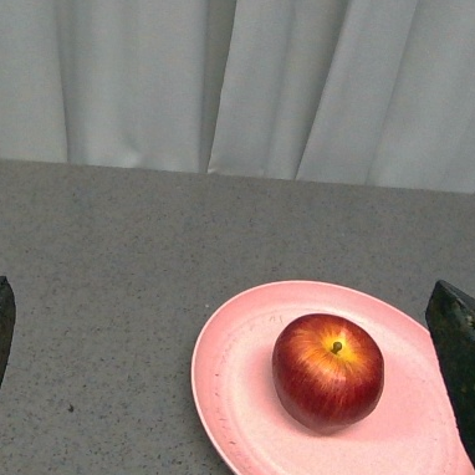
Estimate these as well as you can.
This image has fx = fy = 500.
(1) Determine whether the plate at (404, 449) is down or up from the apple in the image.
Solution: down
(2) In the wrist camera image, does the plate at (404, 449) need to be moved right or left to be at the apple?
Solution: left
(3) Is the apple narrow enough to be grasped by fingers that can open only to 13 cm? Return a boolean.
Solution: True
